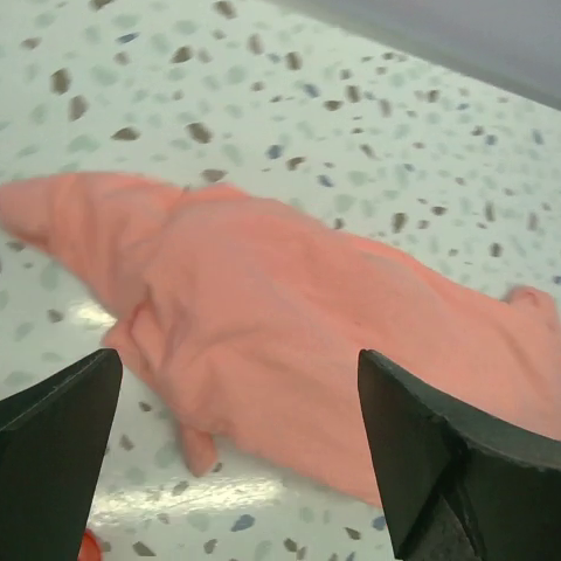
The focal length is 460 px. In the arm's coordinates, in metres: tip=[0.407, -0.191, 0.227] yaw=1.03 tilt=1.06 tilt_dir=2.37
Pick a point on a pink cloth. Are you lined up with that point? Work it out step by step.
Pink cloth: at (248, 304)
Where the gripper would land if it went straight down: (139, 362)
Error right in the picture ≈ 0.067 m
Error up in the picture ≈ 0.040 m
Picture right, in the arm's axes = (cos(yaw), sin(yaw)) = (cos(1.03), sin(1.03)) = (0.515, 0.857)
Picture up, in the arm's axes = (-sin(yaw), cos(yaw)) = (-0.857, 0.515)
Move = error right × picture right + error up × picture up = 0.067 × (0.515, 0.857) + 0.040 × (-0.857, 0.515) = (0.000, 0.078) m
Target = tip + move = (0.407, -0.191) + (0.000, 0.078) = (0.407, -0.113) m
Distance to move = √(0.000² + 0.078²) = 0.078 m
Lined up (within 0.02 m)? 0.078 ≥ 0.02, so no
